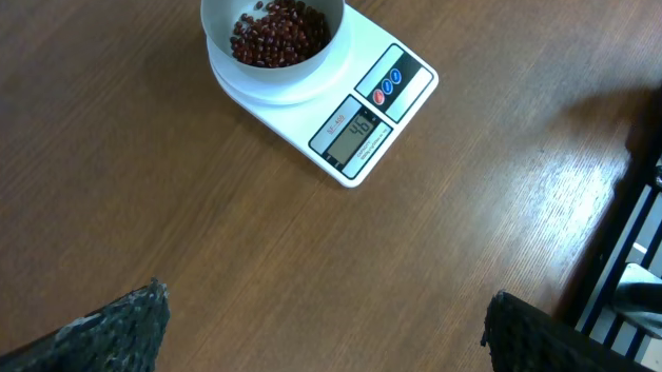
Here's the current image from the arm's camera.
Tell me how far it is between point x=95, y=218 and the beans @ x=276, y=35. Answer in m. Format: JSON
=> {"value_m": 0.248}
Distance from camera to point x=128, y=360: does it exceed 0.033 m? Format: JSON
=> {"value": true}
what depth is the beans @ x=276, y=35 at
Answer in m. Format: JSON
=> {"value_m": 0.323}
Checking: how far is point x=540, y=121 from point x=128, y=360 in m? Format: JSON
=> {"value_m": 0.402}
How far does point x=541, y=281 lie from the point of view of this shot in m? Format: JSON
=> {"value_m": 0.322}
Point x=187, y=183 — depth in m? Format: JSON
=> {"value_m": 0.338}
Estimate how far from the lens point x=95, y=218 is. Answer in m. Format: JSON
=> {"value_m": 0.330}
